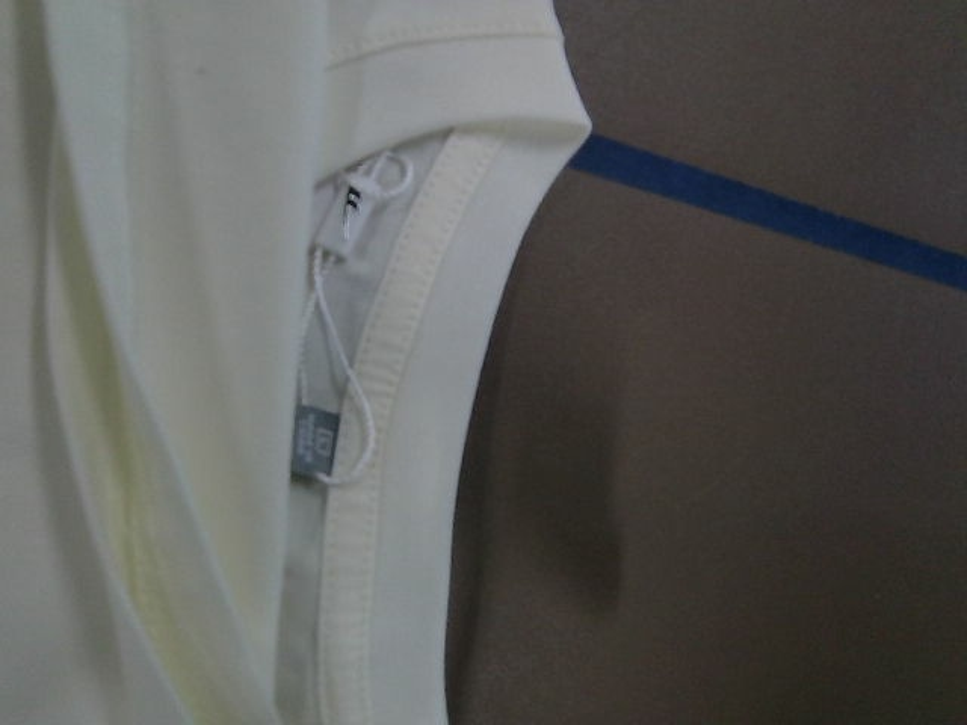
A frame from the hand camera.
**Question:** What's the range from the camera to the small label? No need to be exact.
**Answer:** 6 in

